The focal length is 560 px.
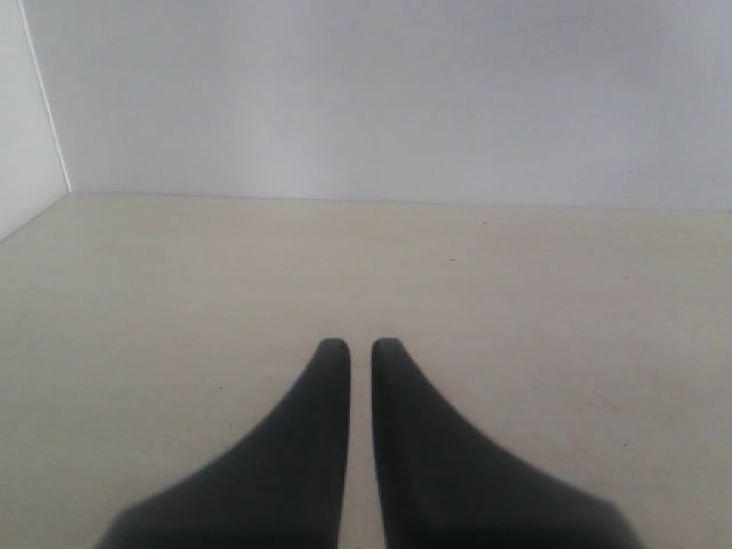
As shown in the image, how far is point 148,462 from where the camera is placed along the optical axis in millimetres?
339

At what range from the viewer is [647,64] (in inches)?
22.48

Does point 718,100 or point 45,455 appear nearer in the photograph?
point 45,455

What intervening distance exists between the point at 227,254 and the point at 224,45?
218 mm

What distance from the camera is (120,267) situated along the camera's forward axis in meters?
0.538

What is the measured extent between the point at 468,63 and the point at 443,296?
0.250m

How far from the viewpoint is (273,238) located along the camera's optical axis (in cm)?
59.0

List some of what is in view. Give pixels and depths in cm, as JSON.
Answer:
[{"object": "white side panel", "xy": [30, 114], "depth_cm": 61.7}, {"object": "plain white back wall", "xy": [399, 93], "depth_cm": 60.1}]

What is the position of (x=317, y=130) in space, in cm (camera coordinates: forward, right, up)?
(62.9, -5.2, 13.2)

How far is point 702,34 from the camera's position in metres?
0.553

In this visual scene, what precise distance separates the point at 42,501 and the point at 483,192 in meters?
0.510

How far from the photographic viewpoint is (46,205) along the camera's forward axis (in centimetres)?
65.6

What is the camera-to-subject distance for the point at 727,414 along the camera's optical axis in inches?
14.85

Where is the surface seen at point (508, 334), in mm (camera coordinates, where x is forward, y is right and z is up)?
(449, 115, -68)

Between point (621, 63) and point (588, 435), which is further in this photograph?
point (621, 63)

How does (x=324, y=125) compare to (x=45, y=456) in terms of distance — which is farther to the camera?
(x=324, y=125)

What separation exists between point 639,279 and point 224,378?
37.8 centimetres

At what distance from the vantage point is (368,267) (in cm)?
53.9
